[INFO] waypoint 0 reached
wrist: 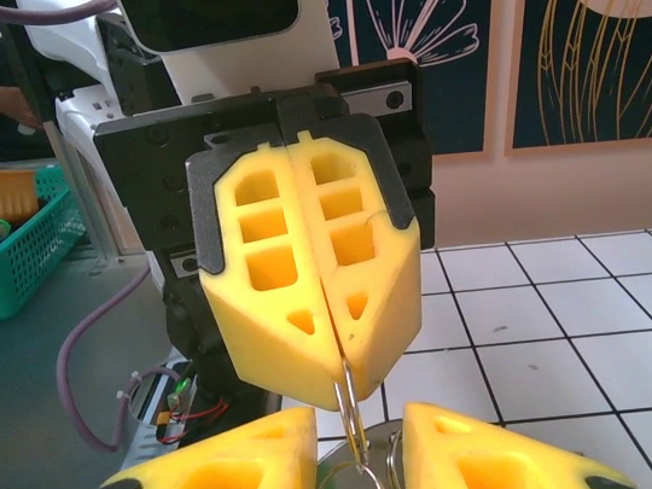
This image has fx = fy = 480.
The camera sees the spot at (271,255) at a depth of 0.107 meters.
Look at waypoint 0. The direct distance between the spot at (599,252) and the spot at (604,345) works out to 0.191 meters.
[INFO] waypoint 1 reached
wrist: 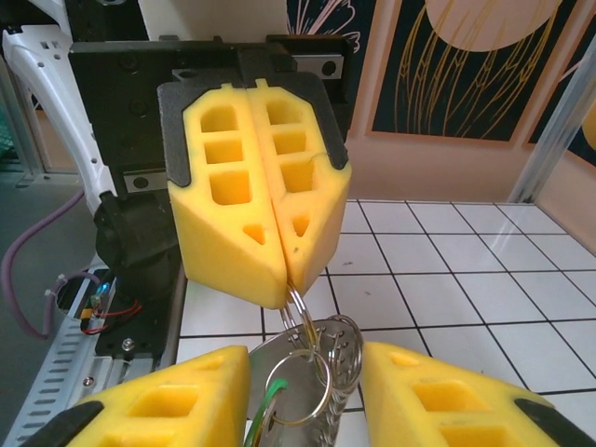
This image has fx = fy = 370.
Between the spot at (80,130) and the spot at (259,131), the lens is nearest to the spot at (259,131).
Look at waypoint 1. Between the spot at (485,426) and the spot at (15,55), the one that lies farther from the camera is the spot at (15,55).
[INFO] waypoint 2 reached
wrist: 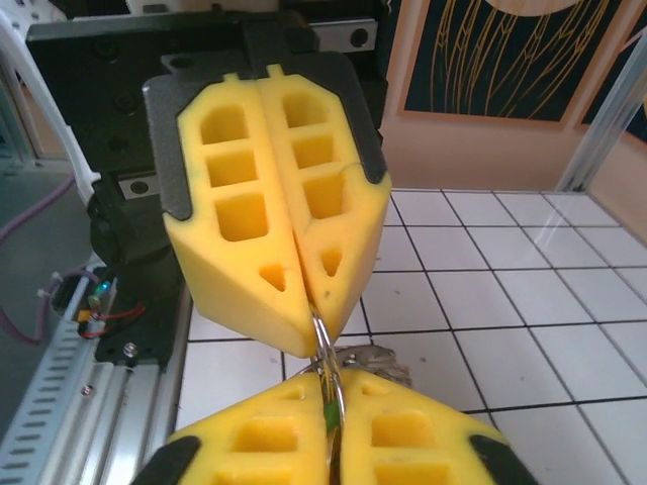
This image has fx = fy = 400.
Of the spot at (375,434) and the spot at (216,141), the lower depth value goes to the spot at (375,434).
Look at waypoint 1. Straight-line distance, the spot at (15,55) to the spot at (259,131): 0.400 meters.
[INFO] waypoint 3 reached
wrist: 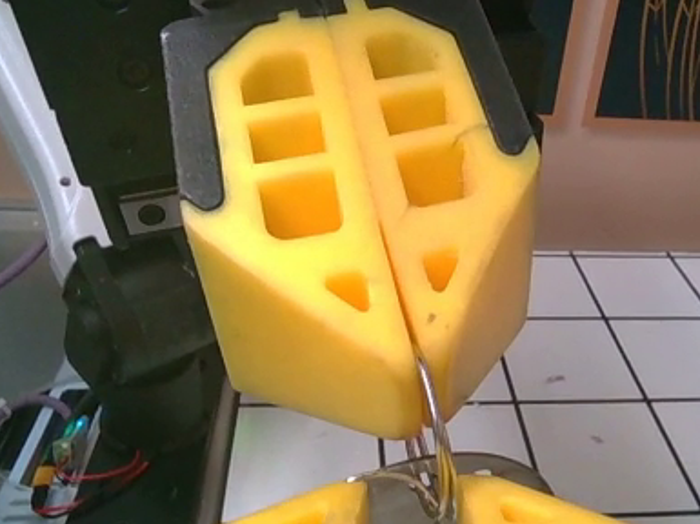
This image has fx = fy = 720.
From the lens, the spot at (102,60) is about 0.133 meters away.
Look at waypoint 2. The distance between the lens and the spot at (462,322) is 0.480 meters.
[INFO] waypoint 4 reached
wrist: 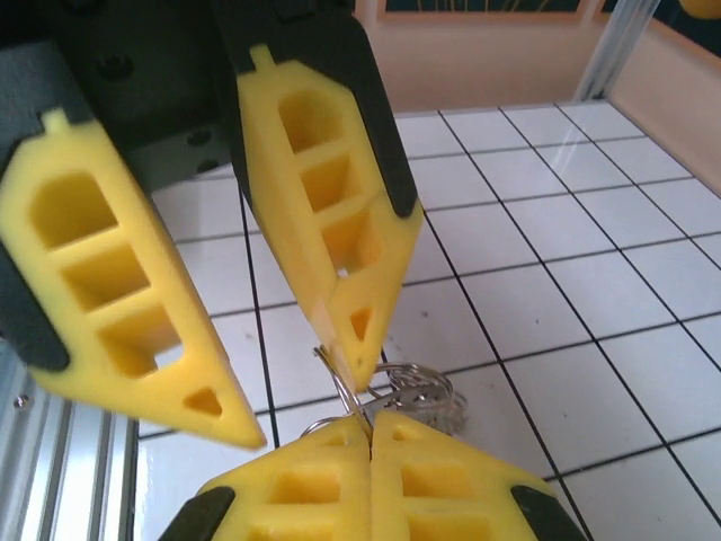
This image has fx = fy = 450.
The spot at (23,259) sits 0.065 meters from the camera.
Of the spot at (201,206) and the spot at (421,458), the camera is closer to the spot at (421,458).
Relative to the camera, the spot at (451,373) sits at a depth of 0.381 meters.
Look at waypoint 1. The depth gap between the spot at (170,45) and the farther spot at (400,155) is 0.636 meters.
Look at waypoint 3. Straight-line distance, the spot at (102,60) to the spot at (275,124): 0.048 meters.
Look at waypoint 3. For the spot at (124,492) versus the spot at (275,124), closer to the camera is the spot at (275,124).
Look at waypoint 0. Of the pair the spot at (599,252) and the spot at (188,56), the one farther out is the spot at (599,252).
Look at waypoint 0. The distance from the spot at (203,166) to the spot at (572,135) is 0.682 meters.
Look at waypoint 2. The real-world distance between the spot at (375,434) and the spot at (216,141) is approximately 0.072 meters.
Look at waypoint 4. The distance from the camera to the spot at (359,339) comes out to 0.085 meters.
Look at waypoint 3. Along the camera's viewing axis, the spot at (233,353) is 0.106 meters out.
